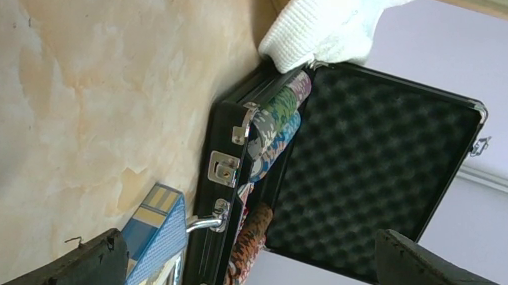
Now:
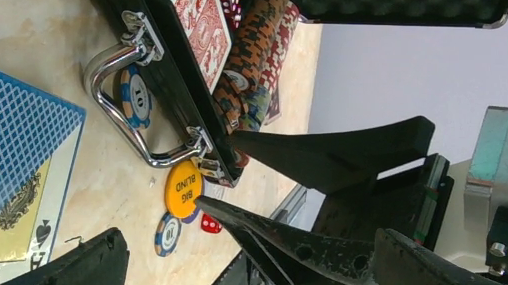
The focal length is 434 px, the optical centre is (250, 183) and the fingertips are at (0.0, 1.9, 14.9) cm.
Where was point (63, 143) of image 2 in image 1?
[176, 255]
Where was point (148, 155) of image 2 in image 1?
out of view
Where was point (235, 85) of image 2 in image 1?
[230, 270]
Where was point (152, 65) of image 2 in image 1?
[214, 234]
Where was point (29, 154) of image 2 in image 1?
[168, 252]
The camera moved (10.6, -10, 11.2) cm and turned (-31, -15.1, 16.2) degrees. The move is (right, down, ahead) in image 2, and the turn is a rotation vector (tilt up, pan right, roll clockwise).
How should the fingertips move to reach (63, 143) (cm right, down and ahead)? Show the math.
Match in image 1: (176, 255)
Lens distortion: small
Without the rotation = (176, 255) rotated by (31, 15.1, -16.2) degrees = (281, 16)
Disparity in x = 281 − 63 = 218 px
Pixels from centre = 281 − 250 = 31 px
Depth = (focal length × move right − pixels from centre × move ahead) / disparity = (434 × 10.6 − 31 × 11.2) / 218 = (4600.4 − 347.2) / 218 = 4253.2 / 218 = 19.5 cm
Right of the camera = (x − centre x) × depth / focal length = (63 − 250) × 19.5 / 434 = -8.4 cm
Down from the camera = (y − centre y) × depth / focal length = (143 − 183) × 19.5 / 434 = -1.8 cm
Offset = (right, down, depth) − fingertips = (-8.4, -1.8, 19.5) − (0.0, 1.9, 14.9) = (-8.4, -3.7, 4.6) cm
Between the fingers? no
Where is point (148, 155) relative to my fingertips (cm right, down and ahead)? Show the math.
Match in image 1: out of view, so can't triangulate
Estimated depth ≈ 28.9 cm
Right of the camera = (x − centre x) × depth / focal length = (148 − 250) × 28.9 / 434 = -6.8 cm
Down from the camera = (y − centre y) × depth / focal length = (155 − 183) × 28.9 / 434 = -1.9 cm
Offset = (right, down, depth) − fingertips = (-6.8, -1.9, 28.9) − (0.0, 1.9, 14.9) = (-6.8, -3.8, 14.0) cm
Between the fingers? no
